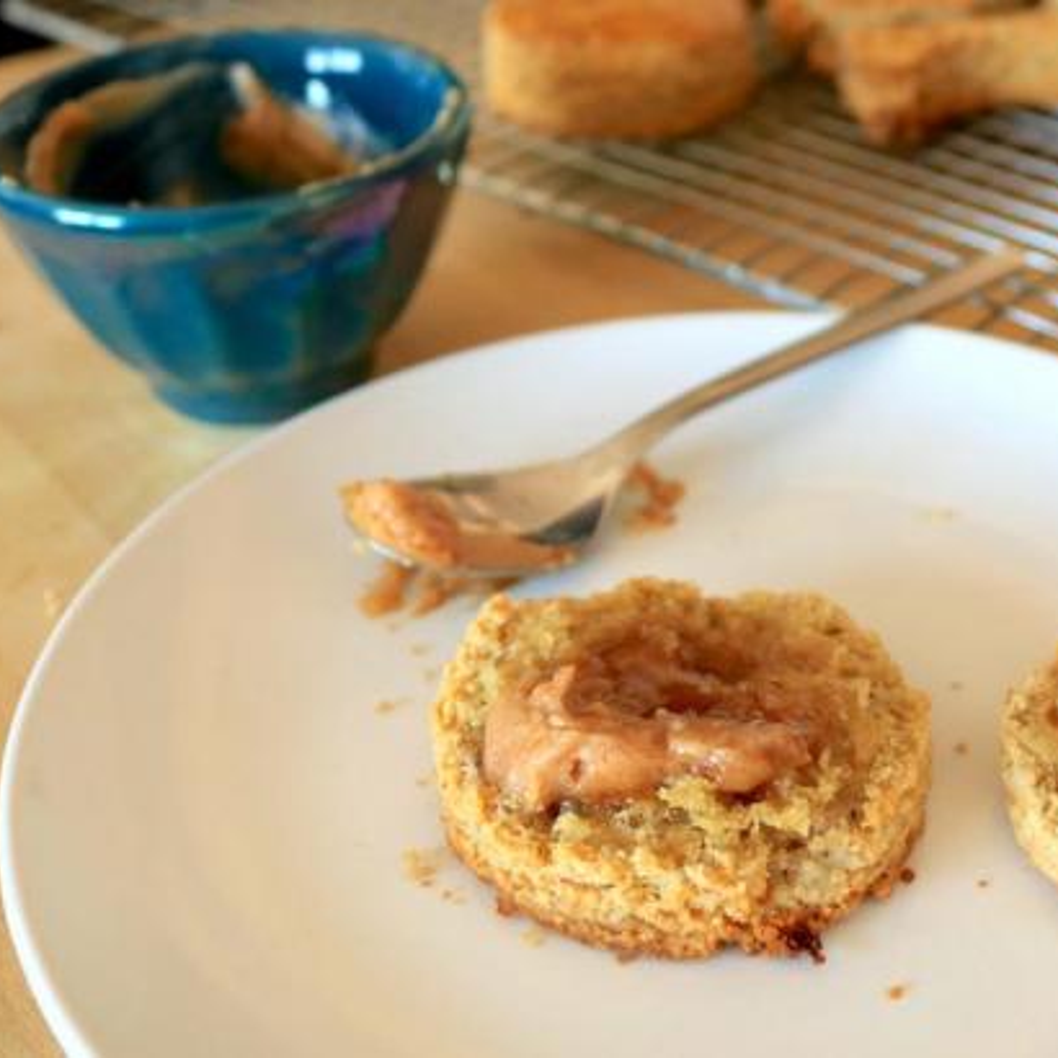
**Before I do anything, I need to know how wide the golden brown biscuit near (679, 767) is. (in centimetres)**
7.2 centimetres.

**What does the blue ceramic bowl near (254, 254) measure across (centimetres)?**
7.8 centimetres.

